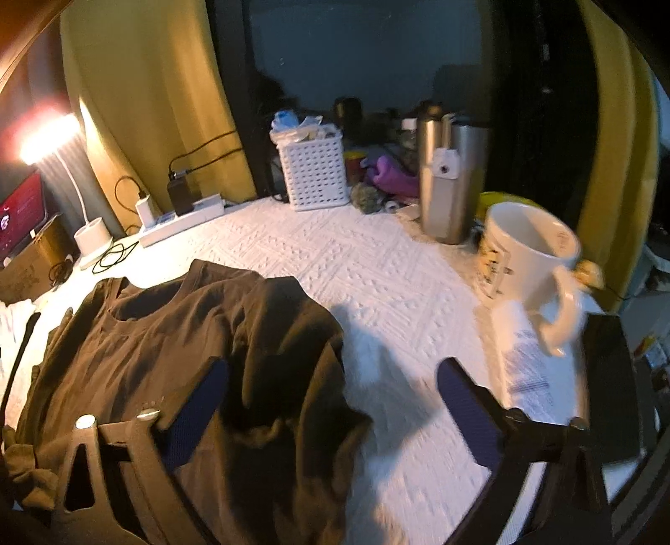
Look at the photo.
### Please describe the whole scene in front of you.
A dark garment is laid out on a white cloth in front of a dark window with yellow curtains. Around it are a lit lamp, a power strip with cables, a white basket, a metallic container and a white mug. Parts of my gripper show at the bottom of the view.

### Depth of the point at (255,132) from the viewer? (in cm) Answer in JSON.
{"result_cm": 37.6}

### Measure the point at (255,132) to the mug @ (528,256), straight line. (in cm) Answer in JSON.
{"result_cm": 43.5}

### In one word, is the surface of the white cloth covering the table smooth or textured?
Textured

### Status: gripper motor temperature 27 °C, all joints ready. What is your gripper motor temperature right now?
27 °C

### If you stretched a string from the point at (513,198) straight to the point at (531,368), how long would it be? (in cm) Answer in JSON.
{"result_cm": 26.4}

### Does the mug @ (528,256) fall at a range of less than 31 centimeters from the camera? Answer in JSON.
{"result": true}

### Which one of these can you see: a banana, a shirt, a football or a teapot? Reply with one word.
Shirt

